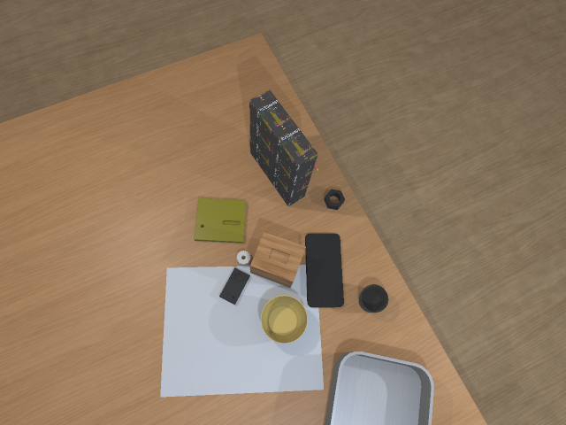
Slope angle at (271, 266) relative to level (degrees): 0 degrees
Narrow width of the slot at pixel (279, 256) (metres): 0.021 meters
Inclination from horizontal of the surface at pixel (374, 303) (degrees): 1 degree
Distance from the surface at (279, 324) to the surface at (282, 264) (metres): 0.128 meters
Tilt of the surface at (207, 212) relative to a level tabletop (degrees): 0 degrees
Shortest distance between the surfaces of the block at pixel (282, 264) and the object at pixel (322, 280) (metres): 0.007 meters
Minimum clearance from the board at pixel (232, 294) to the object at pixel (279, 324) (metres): 0.061 meters
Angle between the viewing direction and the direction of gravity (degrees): 19 degrees
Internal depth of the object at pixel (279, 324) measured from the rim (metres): 0.042 meters
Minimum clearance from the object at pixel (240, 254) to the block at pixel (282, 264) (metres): 0.009 meters
